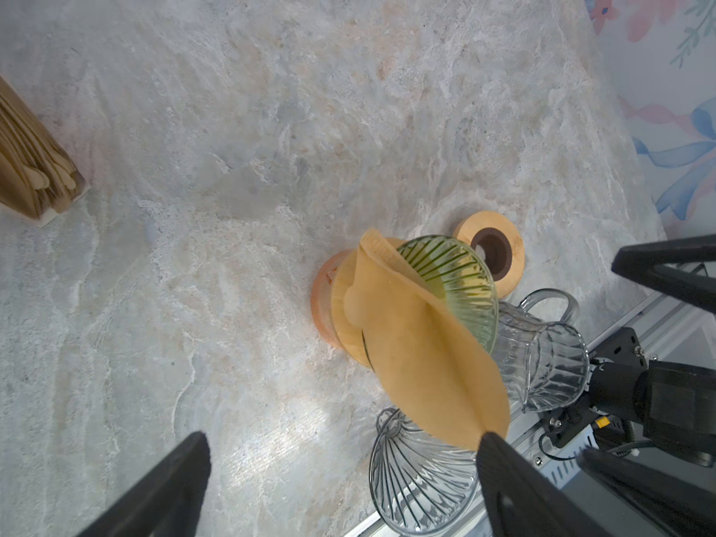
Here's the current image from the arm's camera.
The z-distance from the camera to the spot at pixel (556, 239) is 0.437 m.
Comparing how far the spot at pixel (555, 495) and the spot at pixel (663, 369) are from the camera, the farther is the spot at pixel (663, 369).
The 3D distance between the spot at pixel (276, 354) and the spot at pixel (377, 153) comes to 0.241 m.
